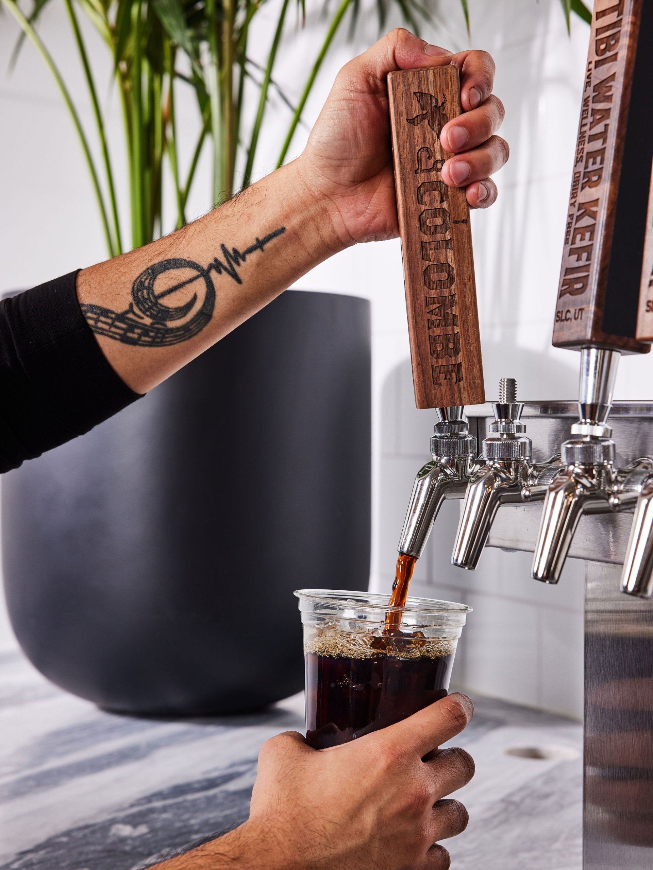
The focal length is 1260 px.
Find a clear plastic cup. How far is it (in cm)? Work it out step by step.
Position in the image: (372, 660)
Endpoints: (306, 698), (467, 606)
Size in the image = √((467 - 306)² + (698 - 606)²) = 185 px
Actual size ≈ 10.1 cm
Distance from the camera = focal length × actual size / size in the image = 1260 × 10.1 / 185 = 68.8 cm
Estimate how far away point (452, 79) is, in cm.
72.1
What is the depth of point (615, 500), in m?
0.631
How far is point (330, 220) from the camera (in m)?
0.856
